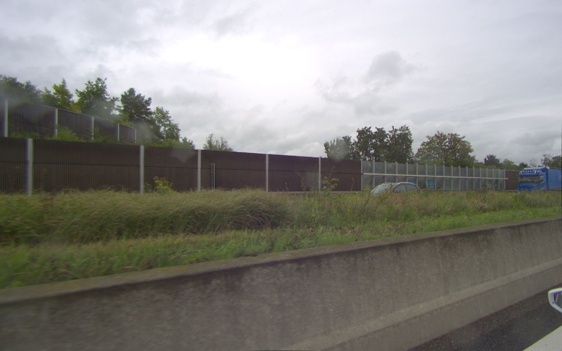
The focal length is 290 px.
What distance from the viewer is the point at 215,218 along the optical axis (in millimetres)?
3611

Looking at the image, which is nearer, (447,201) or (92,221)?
(92,221)

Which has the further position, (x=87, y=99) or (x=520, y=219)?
(x=87, y=99)

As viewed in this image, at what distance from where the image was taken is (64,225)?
2.86 meters

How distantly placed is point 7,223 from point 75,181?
1903 centimetres

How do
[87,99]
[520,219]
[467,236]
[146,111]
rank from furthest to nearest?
[146,111] > [87,99] > [520,219] > [467,236]

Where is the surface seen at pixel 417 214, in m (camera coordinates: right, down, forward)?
(2.76, 0.72, 5.90)

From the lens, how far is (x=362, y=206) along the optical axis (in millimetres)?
5035

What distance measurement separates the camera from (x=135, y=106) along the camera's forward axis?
48.2 metres

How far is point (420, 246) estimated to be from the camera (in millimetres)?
2919

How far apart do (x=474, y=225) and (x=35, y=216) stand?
4.95 m

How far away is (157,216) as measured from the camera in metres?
3.24

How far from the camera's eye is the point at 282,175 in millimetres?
26365

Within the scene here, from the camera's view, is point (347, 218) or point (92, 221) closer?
point (92, 221)

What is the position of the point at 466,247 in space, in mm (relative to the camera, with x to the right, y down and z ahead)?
(2098, 774, 3306)

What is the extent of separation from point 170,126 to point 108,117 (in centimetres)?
2826

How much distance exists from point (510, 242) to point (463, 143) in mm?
60782

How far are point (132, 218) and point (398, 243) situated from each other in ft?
9.07

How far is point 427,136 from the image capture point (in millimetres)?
57989

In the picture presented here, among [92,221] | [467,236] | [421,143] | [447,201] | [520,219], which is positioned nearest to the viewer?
[92,221]

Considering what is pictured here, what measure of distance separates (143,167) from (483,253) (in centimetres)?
2084

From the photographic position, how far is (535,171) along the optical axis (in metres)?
38.3

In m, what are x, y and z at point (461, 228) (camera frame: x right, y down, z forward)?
(2.15, 0.59, 3.48)
